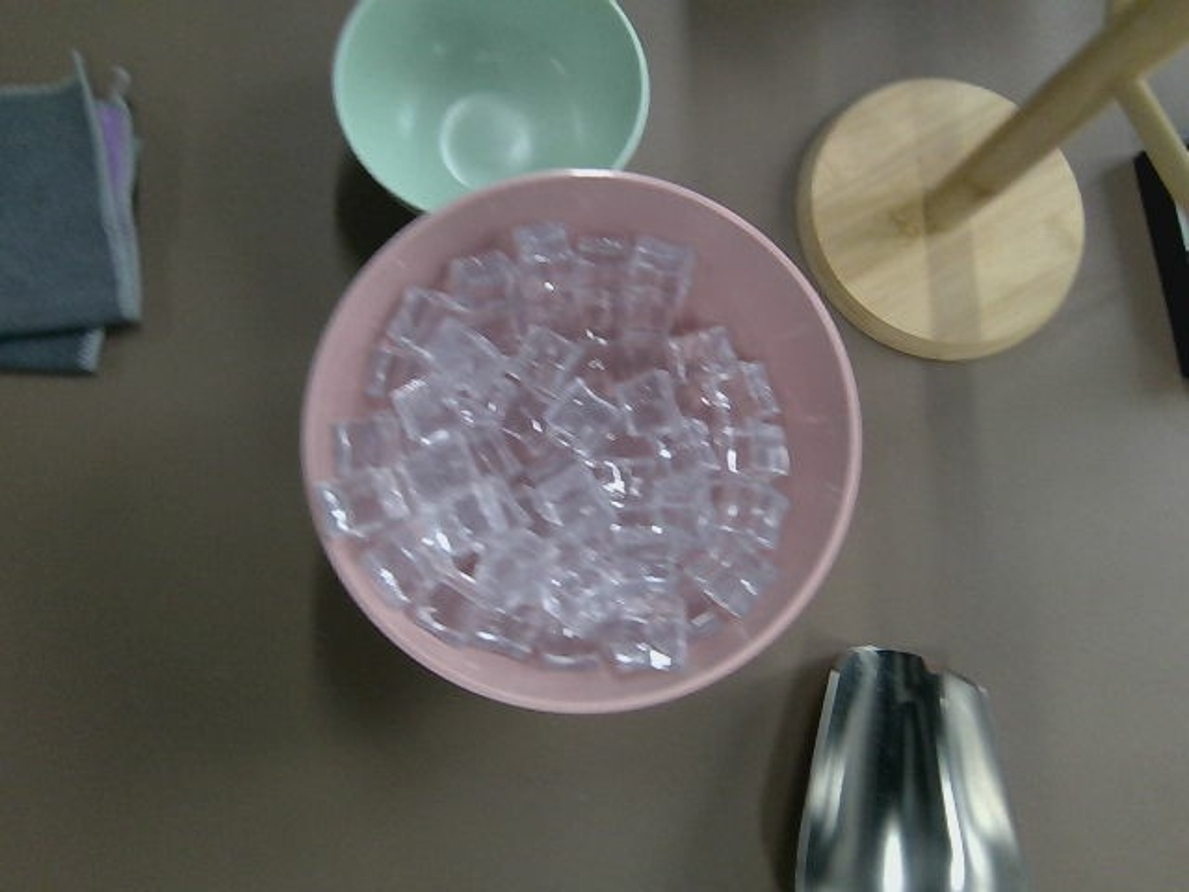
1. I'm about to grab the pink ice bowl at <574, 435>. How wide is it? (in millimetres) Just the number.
208
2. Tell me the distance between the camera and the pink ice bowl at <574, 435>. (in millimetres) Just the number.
358
